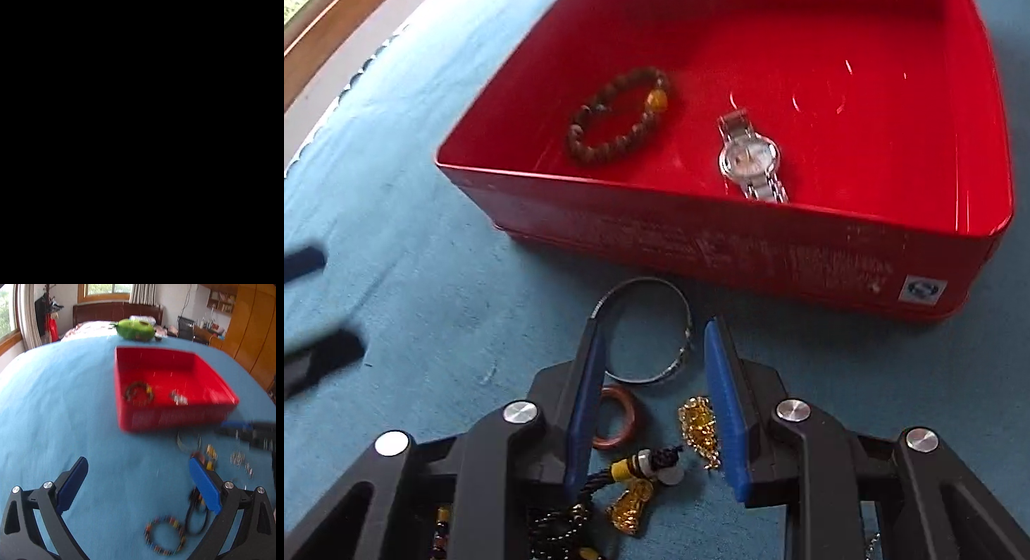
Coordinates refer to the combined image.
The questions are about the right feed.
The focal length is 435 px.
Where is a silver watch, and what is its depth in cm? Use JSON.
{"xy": [750, 158], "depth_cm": 21.1}
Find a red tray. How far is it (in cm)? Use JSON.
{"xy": [796, 254], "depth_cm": 13.7}
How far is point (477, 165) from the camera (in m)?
0.231
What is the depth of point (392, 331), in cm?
24.4
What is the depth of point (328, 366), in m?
0.110
